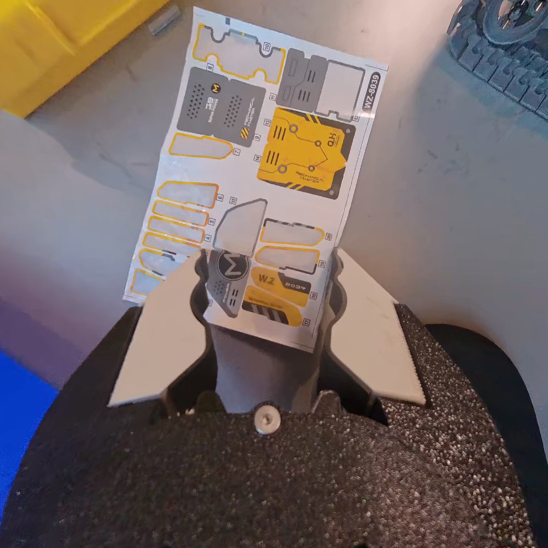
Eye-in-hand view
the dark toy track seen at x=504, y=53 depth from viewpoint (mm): 146
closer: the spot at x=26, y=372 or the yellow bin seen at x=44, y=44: yellow bin seen at x=44, y=44
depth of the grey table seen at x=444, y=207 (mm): 152
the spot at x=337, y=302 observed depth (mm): 108
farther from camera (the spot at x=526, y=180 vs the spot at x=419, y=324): spot at x=526, y=180
